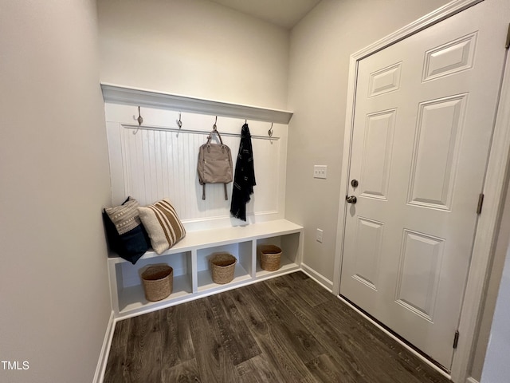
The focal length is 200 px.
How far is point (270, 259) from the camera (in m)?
2.17
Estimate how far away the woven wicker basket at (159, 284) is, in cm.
167.6
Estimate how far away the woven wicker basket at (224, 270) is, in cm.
191.0
